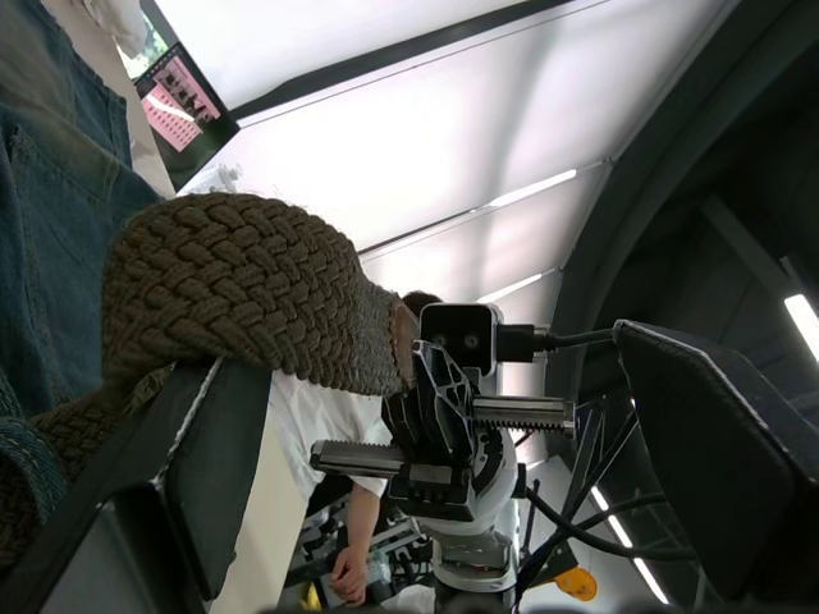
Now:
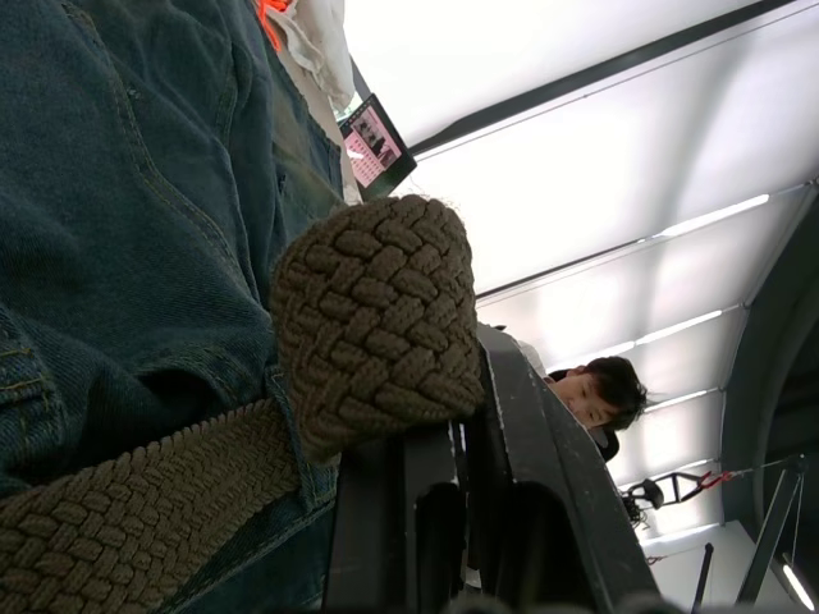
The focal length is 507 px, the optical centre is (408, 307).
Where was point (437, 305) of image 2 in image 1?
moved
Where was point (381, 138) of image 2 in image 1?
[194, 95]
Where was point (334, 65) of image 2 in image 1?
[115, 0]
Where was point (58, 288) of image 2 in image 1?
out of view
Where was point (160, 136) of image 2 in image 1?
out of view
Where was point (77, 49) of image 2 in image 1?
out of view
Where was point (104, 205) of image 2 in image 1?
out of view
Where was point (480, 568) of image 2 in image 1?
on the gripper
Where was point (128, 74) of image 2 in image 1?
out of view
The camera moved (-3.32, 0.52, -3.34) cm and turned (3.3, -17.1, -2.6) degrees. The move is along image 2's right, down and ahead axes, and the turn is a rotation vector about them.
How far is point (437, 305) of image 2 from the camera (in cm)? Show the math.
Match in image 1: it moved, so can't triangulate
Depth ~ 7.0 cm
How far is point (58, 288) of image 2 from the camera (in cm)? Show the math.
Match in image 1: out of view, so can't triangulate
Depth ~ 15.7 cm
